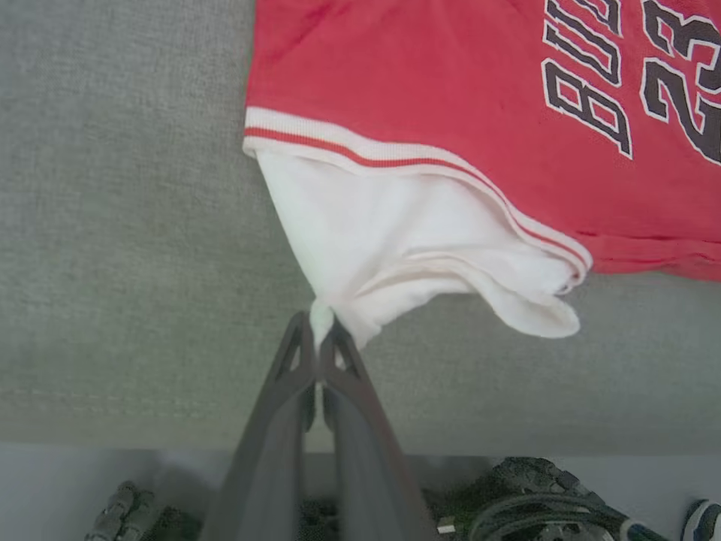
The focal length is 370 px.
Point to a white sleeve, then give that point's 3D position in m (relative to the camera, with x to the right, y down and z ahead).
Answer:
(384, 225), at (0.009, -0.017, 0.142)

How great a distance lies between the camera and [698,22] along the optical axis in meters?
0.21

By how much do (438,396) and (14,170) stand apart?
20.1cm

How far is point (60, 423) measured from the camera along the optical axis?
5.16 inches

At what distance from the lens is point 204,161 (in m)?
0.14

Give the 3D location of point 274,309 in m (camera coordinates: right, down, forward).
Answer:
(-0.035, 0.016, 0.149)

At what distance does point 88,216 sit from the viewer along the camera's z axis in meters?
0.12

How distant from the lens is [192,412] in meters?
0.15

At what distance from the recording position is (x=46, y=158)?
0.383ft

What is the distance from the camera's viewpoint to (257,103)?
13.4cm

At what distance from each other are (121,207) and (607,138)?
0.22 m

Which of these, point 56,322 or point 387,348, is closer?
point 56,322

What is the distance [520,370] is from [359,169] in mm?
136

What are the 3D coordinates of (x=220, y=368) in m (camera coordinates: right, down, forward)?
(-0.057, 0.040, 0.146)

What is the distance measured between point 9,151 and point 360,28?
140 millimetres

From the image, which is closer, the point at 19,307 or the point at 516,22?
the point at 19,307

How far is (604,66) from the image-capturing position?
0.18 meters

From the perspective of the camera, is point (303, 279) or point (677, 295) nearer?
point (303, 279)
